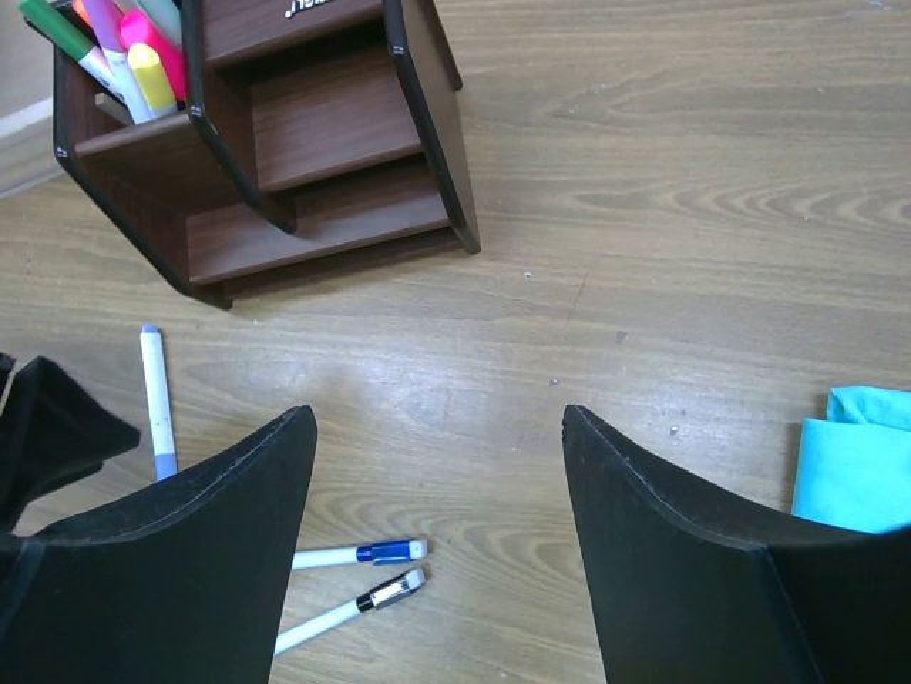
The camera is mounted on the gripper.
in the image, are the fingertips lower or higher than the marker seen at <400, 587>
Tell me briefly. In the image, the fingertips appear higher than the marker seen at <400, 587>.
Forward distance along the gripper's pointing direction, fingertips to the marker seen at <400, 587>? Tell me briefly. 1.5 cm ahead.
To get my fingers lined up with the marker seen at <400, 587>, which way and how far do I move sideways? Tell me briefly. Should be 2.6 cm to the left.
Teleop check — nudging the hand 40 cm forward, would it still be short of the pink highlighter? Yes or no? no
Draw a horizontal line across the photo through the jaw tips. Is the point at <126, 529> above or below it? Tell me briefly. In the photo, the point at <126, 529> is below the jaw tips.
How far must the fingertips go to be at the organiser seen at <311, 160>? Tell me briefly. Around 19.9 cm, I'd say.
